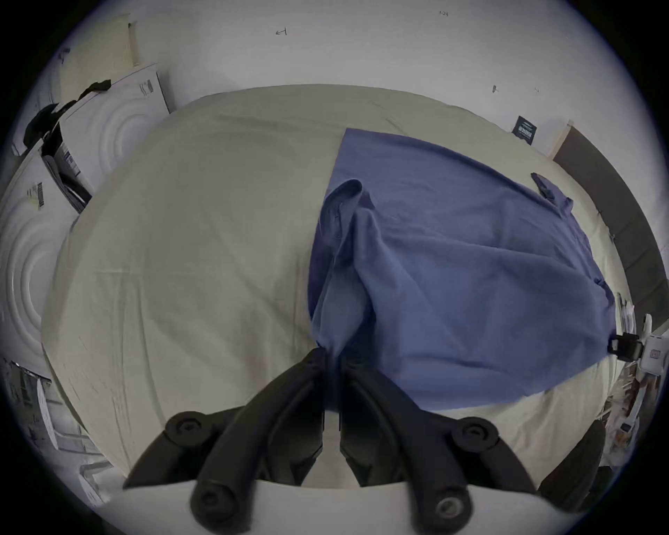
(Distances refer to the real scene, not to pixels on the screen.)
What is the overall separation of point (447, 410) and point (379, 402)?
0.102 metres

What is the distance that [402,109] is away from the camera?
37.4 cm

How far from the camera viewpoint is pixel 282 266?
0.151m

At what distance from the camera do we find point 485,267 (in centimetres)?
15.1

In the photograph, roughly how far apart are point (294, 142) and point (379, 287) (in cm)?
23.5

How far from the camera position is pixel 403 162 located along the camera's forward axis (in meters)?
0.223

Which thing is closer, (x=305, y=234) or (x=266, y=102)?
(x=305, y=234)

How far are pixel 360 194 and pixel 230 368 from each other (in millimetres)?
180

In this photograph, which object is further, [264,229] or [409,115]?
[409,115]

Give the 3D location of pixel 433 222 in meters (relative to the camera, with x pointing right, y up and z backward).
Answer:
(0.094, 0.044, -0.172)

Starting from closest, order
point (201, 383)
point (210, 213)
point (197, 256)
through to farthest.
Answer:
point (201, 383)
point (197, 256)
point (210, 213)

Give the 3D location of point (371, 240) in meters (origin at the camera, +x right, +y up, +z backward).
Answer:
(0.028, 0.021, -0.147)

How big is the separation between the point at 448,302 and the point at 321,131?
29.1cm

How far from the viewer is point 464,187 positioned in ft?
0.666

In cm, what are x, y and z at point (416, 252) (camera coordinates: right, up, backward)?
(6.8, 1.3, -15.7)

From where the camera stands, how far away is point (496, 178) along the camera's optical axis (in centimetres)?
21.8

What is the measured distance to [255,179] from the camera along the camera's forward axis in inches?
7.82

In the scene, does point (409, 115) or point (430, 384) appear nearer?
point (430, 384)

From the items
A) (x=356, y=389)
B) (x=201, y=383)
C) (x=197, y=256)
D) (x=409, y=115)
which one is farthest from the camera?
(x=409, y=115)

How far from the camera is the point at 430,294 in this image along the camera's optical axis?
0.476 ft

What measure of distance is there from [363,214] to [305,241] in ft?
0.173

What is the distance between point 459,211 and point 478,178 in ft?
0.328

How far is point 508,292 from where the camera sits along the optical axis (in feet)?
0.470
